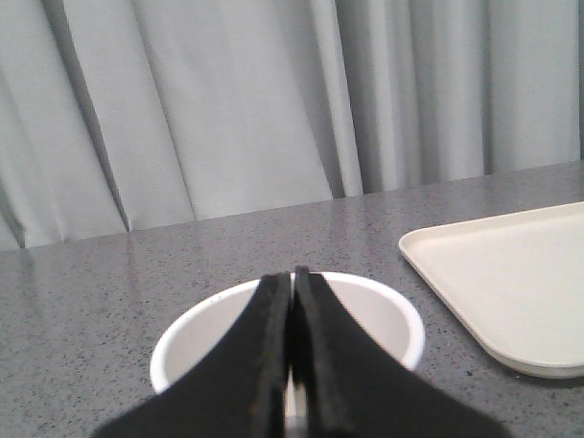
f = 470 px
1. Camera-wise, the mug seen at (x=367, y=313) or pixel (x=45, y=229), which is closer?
The mug seen at (x=367, y=313)
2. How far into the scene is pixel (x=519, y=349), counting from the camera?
0.279 meters
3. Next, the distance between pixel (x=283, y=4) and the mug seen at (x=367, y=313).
0.485 meters
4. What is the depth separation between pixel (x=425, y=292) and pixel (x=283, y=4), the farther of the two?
0.217 meters
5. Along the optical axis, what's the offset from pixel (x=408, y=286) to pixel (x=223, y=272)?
0.080 meters
